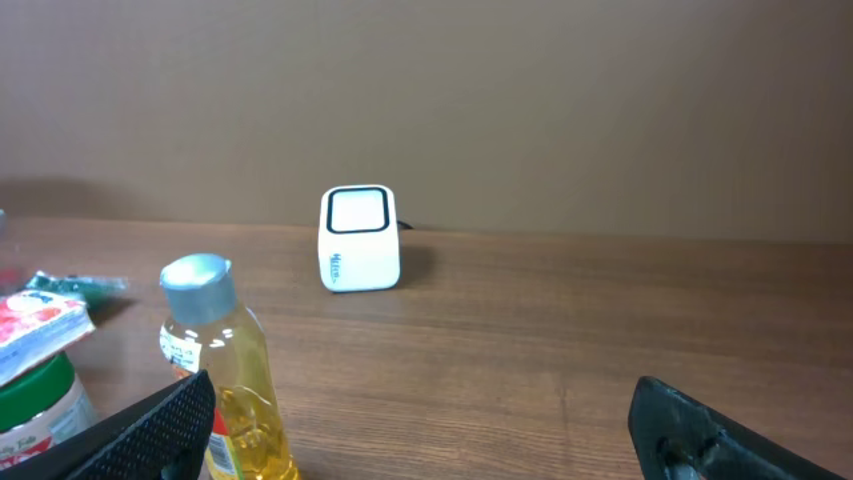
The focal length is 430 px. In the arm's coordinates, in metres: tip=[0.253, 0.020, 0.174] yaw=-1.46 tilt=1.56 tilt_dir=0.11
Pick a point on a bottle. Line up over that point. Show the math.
Bottle: pixel (211, 332)
Spot straight below the gripper: below the image
Error right in the image ≈ -0.102 m
Error up in the image ≈ 0.096 m
Image right, in the arm's axes = (cos(yaw), sin(yaw)) = (cos(-1.46), sin(-1.46)) = (0.111, -0.994)
Image up, in the arm's axes = (-sin(yaw), cos(yaw)) = (0.994, 0.111)
Move = error right * image right + error up * image up = -0.102 * (0.111, -0.994) + 0.096 * (0.994, 0.111) = (0.084, 0.112) m
New position = tip + move = (0.253, 0.020) + (0.084, 0.112) = (0.337, 0.132) m
Length of the move = sqrt(0.084^2 + 0.112^2) = 0.140 m
Lined up before the move (within 0.02 m)? 0.140 >= 0.02, so no
